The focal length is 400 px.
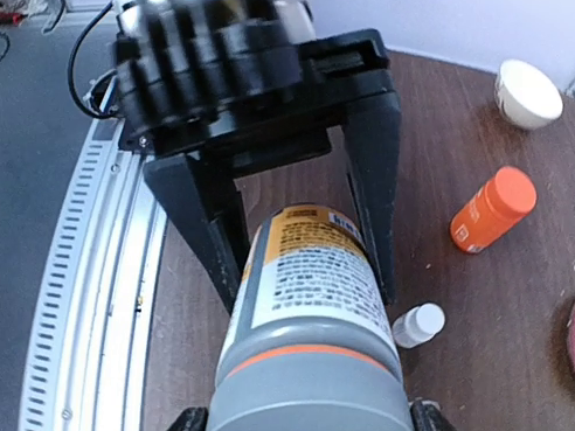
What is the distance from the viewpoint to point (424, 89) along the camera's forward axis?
55.1cm

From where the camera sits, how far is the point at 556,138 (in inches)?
21.52

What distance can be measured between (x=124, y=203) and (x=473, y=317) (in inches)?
16.01

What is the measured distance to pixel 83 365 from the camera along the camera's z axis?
33.3cm

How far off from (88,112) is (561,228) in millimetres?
627

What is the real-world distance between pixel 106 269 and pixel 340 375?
1.189ft

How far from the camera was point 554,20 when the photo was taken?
545 millimetres

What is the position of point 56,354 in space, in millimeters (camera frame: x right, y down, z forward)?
(-230, 137, 332)

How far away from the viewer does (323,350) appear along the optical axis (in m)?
0.084

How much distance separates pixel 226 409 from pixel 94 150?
44.5cm

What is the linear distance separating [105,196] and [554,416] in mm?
576

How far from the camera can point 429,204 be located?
45.7 centimetres

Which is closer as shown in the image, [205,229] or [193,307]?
[205,229]

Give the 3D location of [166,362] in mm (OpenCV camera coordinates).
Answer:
(-115, 139, 347)

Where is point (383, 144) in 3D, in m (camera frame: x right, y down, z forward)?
(0.033, -0.025, 0.132)

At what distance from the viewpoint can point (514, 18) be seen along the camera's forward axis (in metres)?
0.561

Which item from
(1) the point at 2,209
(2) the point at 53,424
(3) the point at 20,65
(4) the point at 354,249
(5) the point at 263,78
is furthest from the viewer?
(3) the point at 20,65

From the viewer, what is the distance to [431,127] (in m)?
0.515

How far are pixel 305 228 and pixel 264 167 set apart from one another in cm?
5.3

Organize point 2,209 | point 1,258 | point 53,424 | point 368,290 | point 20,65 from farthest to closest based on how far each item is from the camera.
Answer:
point 20,65 → point 2,209 → point 1,258 → point 53,424 → point 368,290

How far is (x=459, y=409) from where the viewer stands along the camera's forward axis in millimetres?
348

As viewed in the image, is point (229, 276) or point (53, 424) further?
point (53, 424)

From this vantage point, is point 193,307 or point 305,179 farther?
point 305,179
